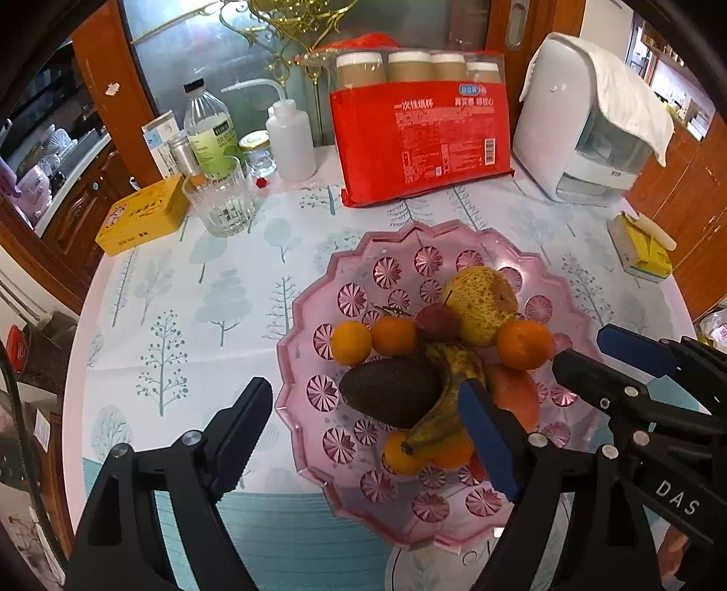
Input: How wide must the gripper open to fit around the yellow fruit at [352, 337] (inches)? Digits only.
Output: 1.2
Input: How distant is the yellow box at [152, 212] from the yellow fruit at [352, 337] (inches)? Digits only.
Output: 14.6
